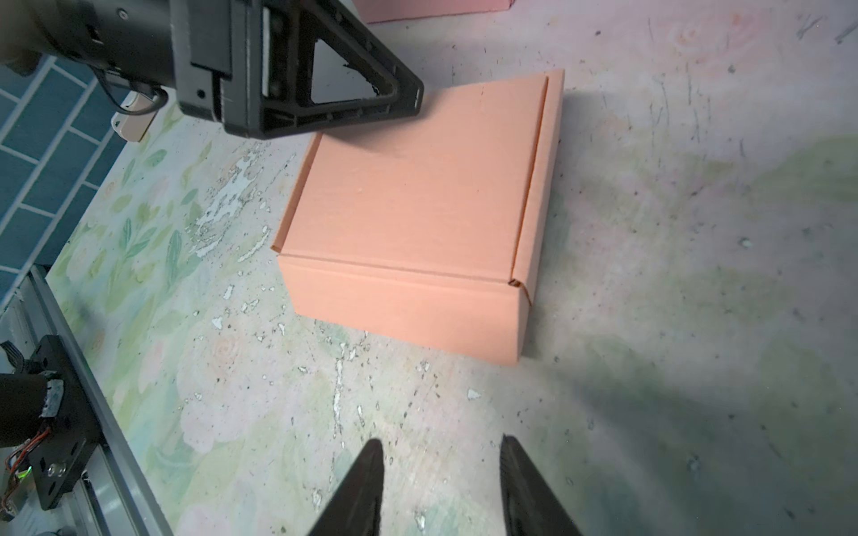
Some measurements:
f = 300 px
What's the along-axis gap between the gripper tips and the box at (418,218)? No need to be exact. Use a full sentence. The remaining forward travel before the fingers are even with the box at (418,218) is 9 cm.
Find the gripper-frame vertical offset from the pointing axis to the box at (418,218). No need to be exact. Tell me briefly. Move 5 cm up.
